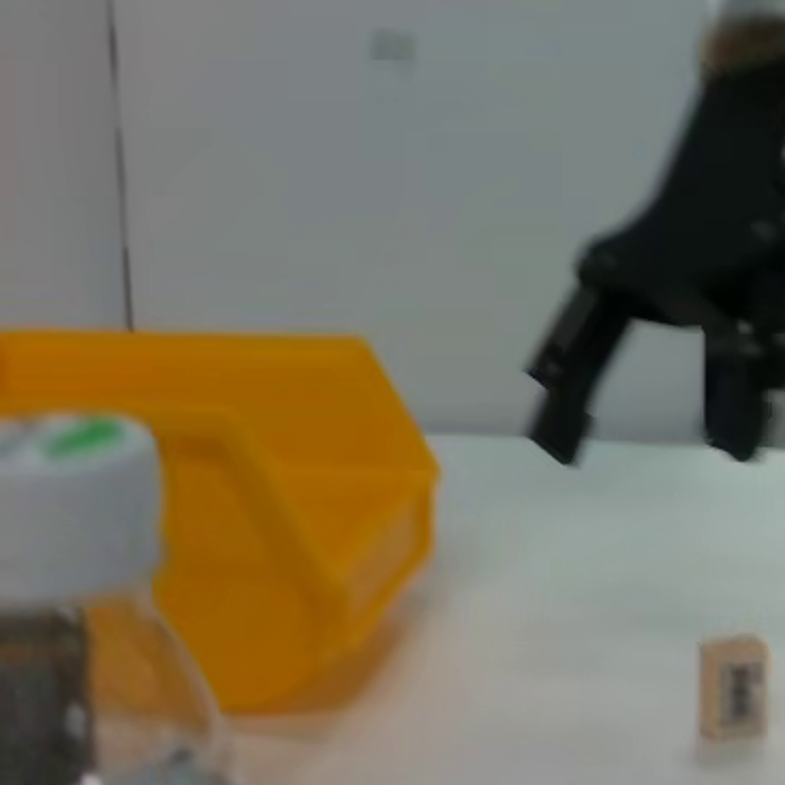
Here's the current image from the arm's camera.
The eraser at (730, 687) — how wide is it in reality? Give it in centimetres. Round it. approximately 2 centimetres
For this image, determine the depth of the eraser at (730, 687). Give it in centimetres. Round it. approximately 44 centimetres
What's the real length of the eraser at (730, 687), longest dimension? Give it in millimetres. approximately 37 millimetres
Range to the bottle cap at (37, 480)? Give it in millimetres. approximately 164 millimetres
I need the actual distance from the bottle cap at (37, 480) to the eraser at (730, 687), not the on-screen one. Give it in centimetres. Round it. approximately 33 centimetres
